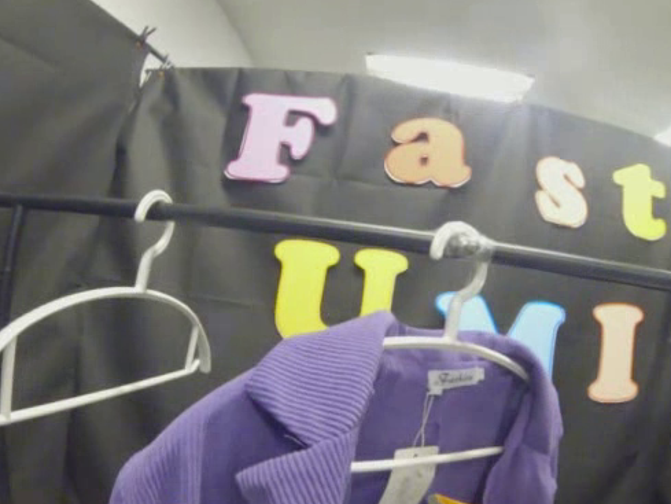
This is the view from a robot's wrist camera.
Please determine whether the point at (158, 232) is closer to the camera than the black rail at (379, 232). Reply YES or NO.
NO.
Could you estimate how far the point at (264, 35) is from the camera, in cm? Roughly is fine. Say it as you would aloud.
Three hundred thirty-five centimetres.
I need to know which of the point at (519, 308) and the point at (346, 96) is farther from the camera.
The point at (346, 96).
